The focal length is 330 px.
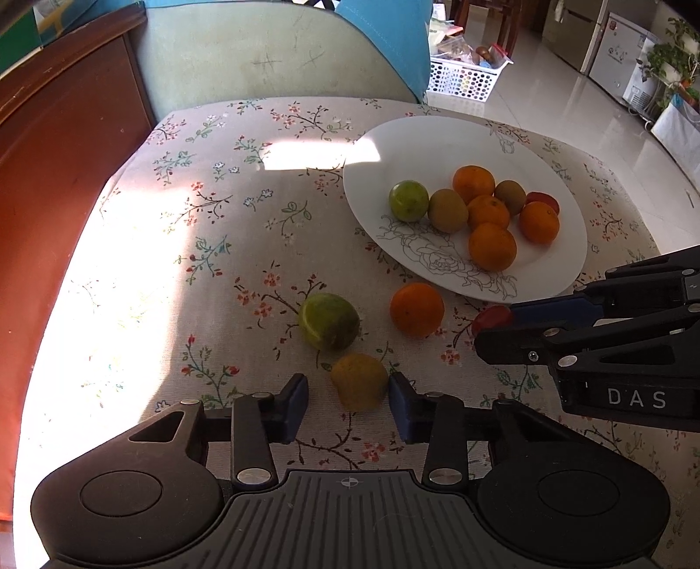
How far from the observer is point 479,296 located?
0.596ft

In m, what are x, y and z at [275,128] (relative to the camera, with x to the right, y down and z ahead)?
(-0.072, -0.166, 0.276)

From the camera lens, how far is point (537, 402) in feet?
0.539

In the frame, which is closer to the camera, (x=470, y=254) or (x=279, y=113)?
(x=470, y=254)

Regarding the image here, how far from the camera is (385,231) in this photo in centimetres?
20.4

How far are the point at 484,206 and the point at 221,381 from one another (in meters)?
0.196

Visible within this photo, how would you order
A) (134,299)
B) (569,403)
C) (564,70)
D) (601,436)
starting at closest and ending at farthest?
(569,403)
(601,436)
(134,299)
(564,70)

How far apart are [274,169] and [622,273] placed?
0.256 meters

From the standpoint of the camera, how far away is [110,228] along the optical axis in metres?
0.216

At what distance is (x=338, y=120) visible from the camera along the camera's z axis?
0.281m

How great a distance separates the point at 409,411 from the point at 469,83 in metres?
1.273

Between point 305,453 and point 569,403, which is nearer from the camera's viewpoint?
point 569,403

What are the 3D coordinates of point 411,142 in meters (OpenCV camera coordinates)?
(0.053, -0.141, 0.260)

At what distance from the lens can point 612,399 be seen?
0.070 meters

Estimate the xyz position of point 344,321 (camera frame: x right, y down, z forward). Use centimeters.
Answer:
(-0.3, 0.9, 16.4)

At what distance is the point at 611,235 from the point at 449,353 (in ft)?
0.751

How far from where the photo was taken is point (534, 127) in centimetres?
98.4

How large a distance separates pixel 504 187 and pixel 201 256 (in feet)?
0.733

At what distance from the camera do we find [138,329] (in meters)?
0.179

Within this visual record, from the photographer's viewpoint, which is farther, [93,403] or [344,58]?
[344,58]

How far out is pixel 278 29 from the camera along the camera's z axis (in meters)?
0.233

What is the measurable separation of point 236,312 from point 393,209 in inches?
4.58

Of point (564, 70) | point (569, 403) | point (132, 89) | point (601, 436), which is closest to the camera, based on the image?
point (569, 403)
